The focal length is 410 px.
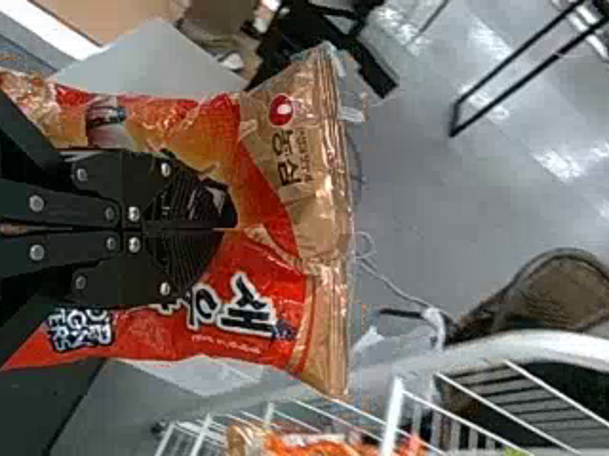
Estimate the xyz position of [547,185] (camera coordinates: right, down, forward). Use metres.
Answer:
(1.691, -0.299, 2.718)

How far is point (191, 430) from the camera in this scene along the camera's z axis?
103.9 centimetres

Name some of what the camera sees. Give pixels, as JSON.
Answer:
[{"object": "orange-red snack bag", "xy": [254, 327]}]

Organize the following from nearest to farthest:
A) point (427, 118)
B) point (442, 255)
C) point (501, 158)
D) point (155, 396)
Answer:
point (155, 396), point (442, 255), point (427, 118), point (501, 158)

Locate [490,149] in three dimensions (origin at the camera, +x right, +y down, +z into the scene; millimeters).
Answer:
(1184, -505, 2527)

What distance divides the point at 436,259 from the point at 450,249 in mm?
122

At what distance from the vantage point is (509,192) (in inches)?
95.63

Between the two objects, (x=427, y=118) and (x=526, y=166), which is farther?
(x=526, y=166)

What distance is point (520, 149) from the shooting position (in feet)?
8.959

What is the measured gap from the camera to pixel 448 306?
178.0cm

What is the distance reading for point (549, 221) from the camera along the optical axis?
2543mm

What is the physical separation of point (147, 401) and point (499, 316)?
3.063ft

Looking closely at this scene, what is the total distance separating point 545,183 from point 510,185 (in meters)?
0.454

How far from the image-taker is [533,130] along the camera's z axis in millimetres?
2944

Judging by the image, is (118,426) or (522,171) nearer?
(118,426)

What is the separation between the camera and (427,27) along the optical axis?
9.159ft

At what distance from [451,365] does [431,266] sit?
157.0 cm

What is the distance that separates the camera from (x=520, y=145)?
2756 millimetres
